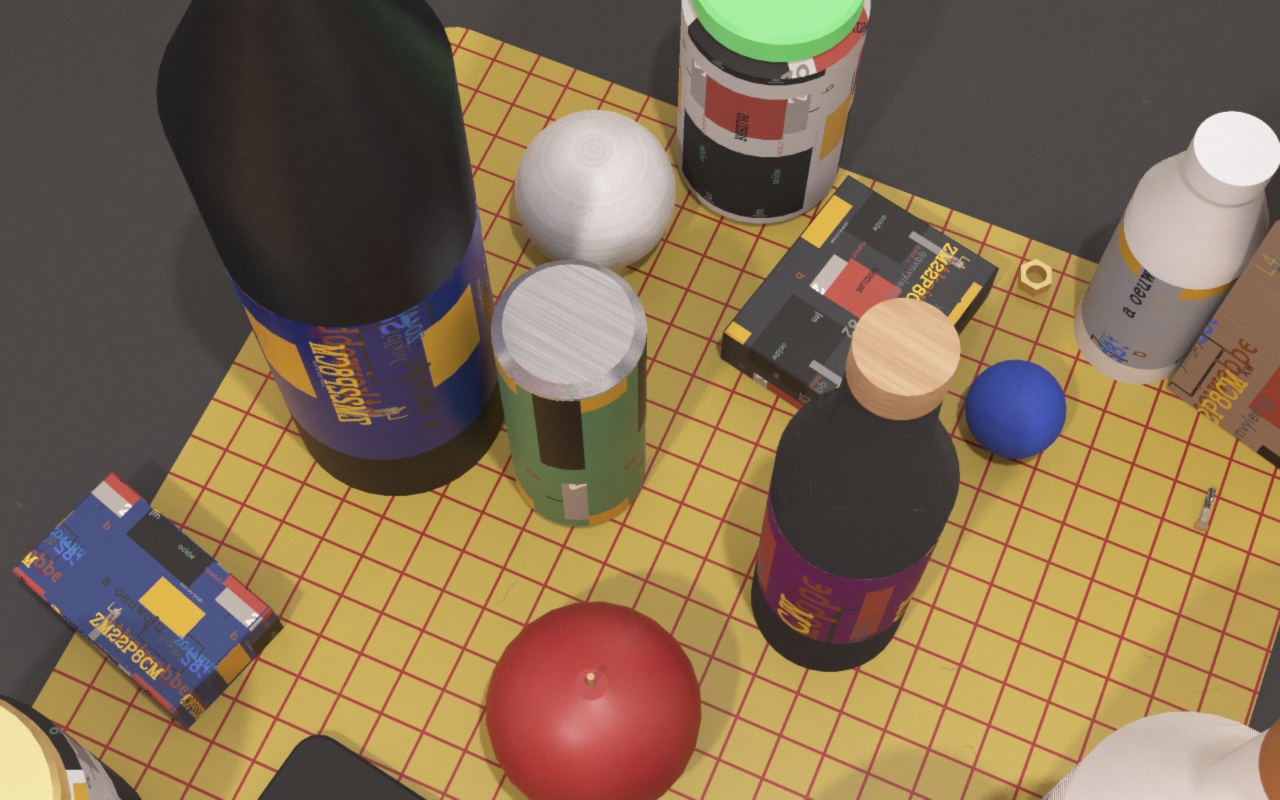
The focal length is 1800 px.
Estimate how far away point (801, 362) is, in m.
0.722
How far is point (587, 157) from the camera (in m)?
0.714
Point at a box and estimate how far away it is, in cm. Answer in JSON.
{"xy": [842, 285], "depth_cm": 73.6}
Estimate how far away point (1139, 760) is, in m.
0.474
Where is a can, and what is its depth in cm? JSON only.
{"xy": [573, 389], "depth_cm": 60.2}
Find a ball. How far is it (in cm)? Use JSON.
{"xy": [1015, 409], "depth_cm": 70.2}
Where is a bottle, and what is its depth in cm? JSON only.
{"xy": [1178, 251], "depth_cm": 65.3}
